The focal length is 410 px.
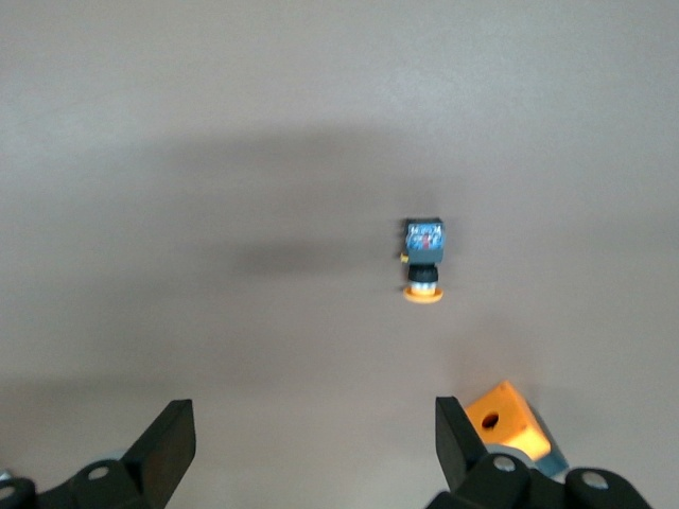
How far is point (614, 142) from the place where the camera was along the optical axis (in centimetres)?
36.9

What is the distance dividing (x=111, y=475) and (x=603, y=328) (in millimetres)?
465

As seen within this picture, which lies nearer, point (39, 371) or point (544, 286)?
point (544, 286)

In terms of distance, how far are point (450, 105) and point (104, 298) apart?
41.2 cm

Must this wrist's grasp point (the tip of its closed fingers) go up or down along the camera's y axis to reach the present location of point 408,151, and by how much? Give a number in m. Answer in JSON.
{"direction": "up", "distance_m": 0.158}

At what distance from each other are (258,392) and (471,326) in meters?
0.254

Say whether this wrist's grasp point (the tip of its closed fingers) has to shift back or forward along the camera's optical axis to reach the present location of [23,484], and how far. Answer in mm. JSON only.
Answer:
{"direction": "back", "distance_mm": 64}

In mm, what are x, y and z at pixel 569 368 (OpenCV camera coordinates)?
(248, 123, 444)

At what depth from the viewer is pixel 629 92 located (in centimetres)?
35.5

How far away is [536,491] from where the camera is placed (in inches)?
3.90

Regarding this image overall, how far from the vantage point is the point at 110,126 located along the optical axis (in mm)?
391

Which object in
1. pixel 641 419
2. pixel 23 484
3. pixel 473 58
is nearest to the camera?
pixel 23 484

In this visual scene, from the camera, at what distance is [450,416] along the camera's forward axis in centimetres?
13.1

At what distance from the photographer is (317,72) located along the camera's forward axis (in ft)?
1.199

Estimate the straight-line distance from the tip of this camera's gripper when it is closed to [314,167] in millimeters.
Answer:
271

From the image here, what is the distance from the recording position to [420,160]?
15.14 inches

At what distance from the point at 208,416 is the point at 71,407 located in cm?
17.3

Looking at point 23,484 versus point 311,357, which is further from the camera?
point 311,357

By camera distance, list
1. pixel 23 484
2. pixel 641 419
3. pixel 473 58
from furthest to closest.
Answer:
pixel 641 419 > pixel 473 58 > pixel 23 484

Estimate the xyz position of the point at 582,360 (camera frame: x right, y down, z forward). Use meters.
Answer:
(0.260, 0.112, 0.440)

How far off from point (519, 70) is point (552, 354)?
29.1 centimetres

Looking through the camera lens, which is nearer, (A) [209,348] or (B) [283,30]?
(B) [283,30]

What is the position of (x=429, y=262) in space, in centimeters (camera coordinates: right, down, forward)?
(8.2, 0.6, 38.9)

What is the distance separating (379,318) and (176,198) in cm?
24.2

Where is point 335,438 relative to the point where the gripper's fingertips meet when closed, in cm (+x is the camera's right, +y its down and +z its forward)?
(0.3, 16.0, 32.8)

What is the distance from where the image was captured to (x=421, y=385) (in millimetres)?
462

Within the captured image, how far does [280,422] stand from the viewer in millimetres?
490
